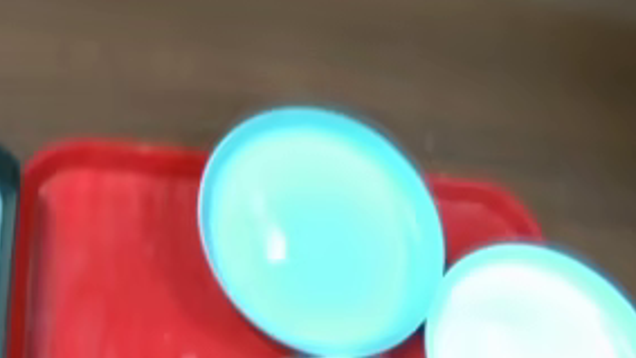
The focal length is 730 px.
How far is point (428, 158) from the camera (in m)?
0.613
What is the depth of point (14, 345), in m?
0.413
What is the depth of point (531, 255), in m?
0.553
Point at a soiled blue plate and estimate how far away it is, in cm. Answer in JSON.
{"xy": [320, 224], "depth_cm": 52.9}
